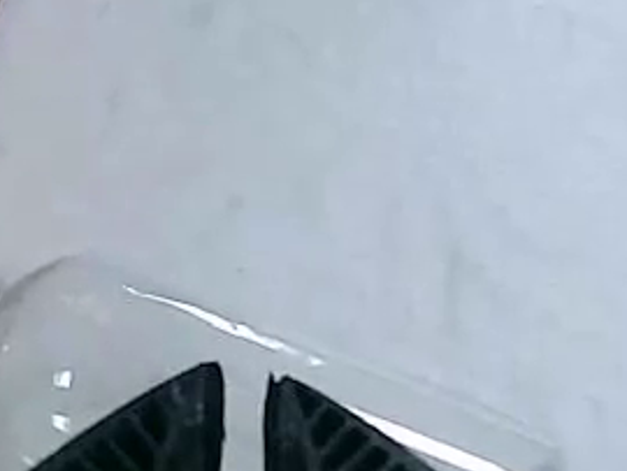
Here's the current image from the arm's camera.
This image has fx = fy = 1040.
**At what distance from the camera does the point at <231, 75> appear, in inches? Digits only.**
9.8

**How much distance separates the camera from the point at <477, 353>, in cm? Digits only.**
22.1

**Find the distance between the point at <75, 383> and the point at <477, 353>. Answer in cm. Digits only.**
8.4

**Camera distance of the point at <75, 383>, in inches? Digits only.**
7.7

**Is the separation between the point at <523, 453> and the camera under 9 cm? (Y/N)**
N

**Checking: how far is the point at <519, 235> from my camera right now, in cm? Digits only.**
24.2

